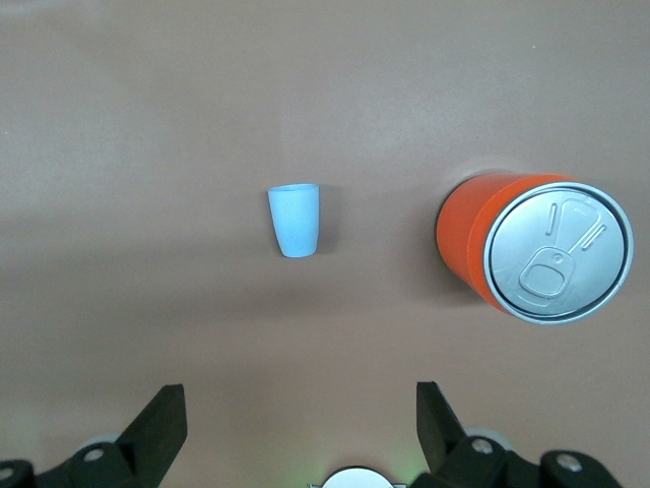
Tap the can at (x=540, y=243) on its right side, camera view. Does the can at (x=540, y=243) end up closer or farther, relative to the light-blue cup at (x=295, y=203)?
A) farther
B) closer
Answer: B)
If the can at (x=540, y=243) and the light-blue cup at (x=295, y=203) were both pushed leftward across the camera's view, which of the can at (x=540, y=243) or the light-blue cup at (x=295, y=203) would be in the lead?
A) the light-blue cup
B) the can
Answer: A)
